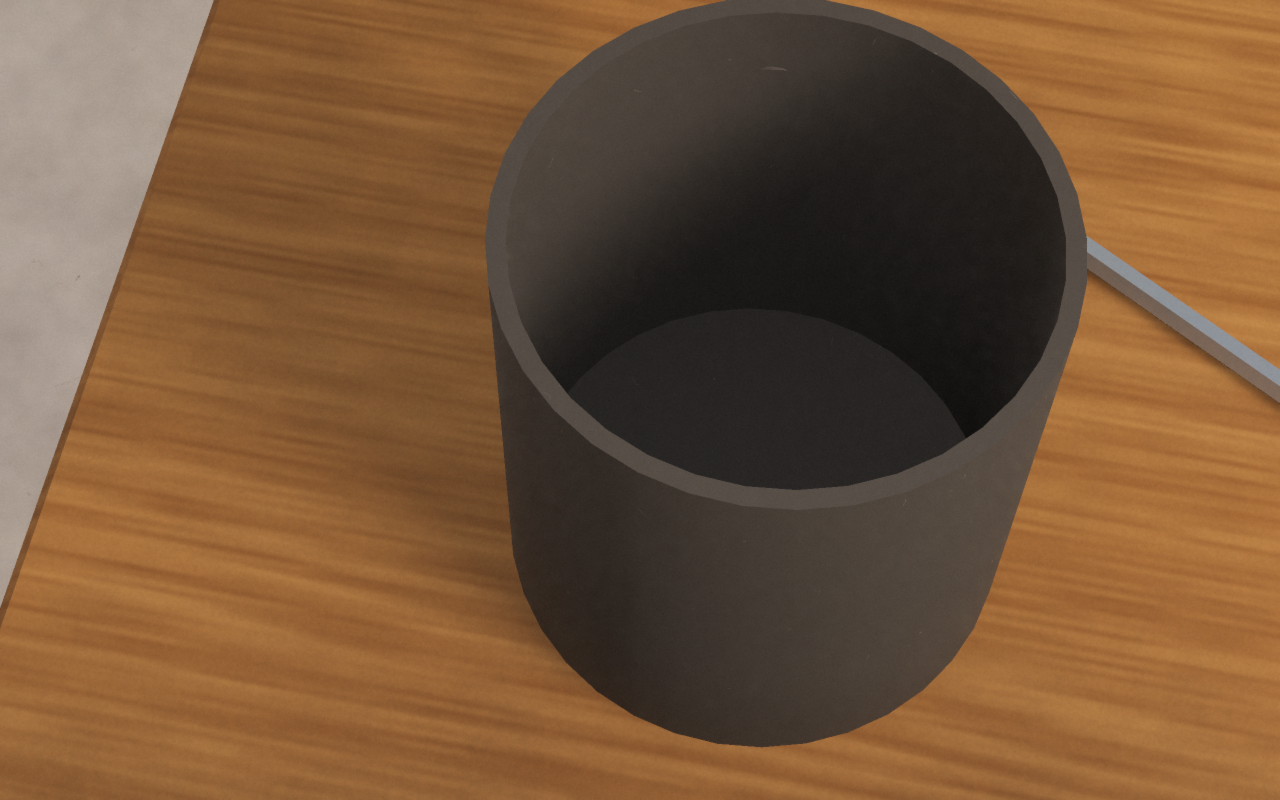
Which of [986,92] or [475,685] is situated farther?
[475,685]

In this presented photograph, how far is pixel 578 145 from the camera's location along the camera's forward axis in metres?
0.37

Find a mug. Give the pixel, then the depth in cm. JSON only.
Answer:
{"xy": [776, 340], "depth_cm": 44.2}

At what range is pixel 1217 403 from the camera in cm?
44.2

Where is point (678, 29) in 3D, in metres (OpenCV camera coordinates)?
(0.006, -0.056, 0.366)

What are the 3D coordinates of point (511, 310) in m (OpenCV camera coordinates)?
(-0.018, -0.013, 0.342)

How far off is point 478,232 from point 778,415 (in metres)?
0.07

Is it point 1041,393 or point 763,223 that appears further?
point 763,223

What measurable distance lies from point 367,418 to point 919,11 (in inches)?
5.51

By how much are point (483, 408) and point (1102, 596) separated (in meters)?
0.12

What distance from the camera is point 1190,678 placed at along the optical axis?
0.42 meters

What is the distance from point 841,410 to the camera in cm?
43.6

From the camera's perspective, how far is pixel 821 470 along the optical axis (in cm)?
43.0

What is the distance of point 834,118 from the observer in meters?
0.39

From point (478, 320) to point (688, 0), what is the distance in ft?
0.28

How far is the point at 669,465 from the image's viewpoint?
1.086 feet

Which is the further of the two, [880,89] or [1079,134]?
[1079,134]

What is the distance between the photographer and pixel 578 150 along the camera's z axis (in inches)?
14.78
